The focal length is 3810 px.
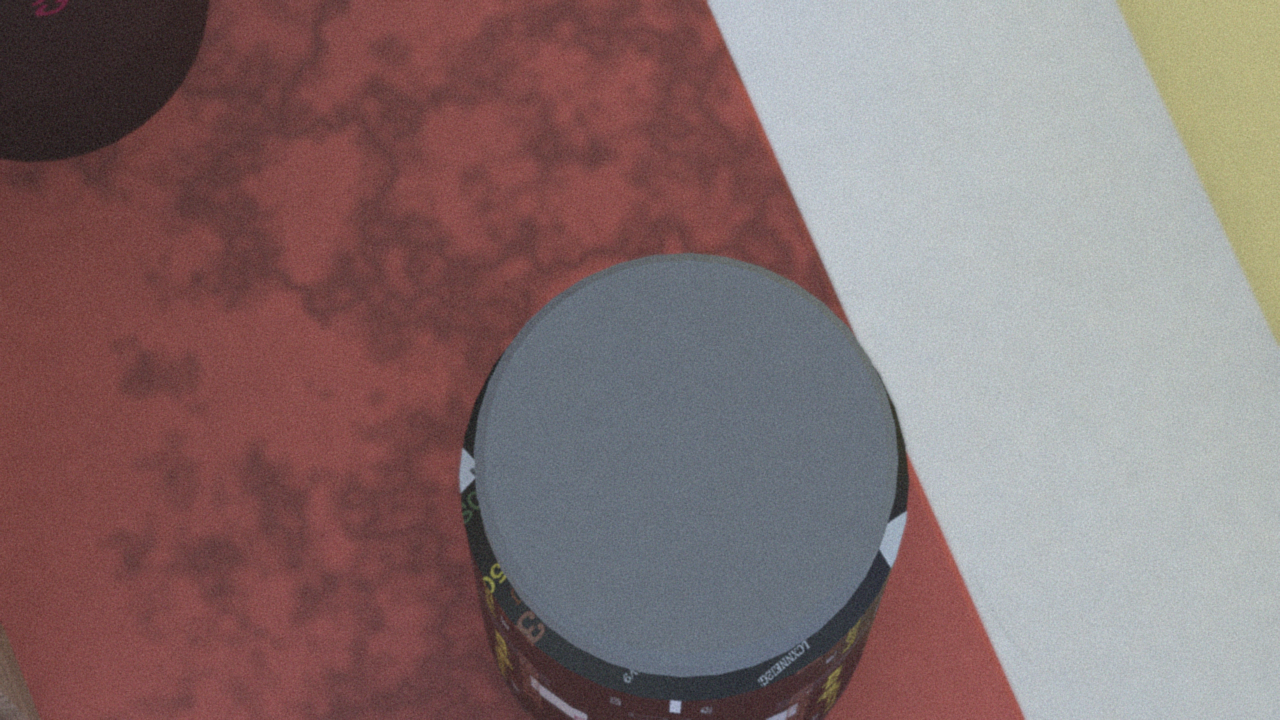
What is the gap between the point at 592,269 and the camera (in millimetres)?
836

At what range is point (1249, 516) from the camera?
170.7 centimetres

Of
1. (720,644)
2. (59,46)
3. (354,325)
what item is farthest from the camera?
(354,325)

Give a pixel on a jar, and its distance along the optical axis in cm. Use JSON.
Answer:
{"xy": [682, 497], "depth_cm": 68.7}

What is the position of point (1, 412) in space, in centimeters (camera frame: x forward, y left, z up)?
(82.7, 13.9, -1.1)

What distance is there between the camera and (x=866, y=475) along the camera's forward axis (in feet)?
2.26

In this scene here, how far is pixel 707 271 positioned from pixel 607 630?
0.07 meters

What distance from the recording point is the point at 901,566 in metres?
0.82

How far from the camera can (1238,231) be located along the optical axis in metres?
1.72

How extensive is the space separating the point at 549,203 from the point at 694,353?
152mm

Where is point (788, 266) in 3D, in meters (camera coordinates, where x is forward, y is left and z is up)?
(0.836, -0.033, 0.021)

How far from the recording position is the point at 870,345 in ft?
5.66

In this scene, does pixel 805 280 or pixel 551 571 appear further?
pixel 805 280

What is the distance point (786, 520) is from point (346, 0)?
0.716ft

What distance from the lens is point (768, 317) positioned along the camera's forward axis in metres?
0.69

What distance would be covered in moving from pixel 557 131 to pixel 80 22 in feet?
0.40

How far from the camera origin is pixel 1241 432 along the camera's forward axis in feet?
5.63

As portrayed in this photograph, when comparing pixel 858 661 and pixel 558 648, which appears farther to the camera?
pixel 858 661
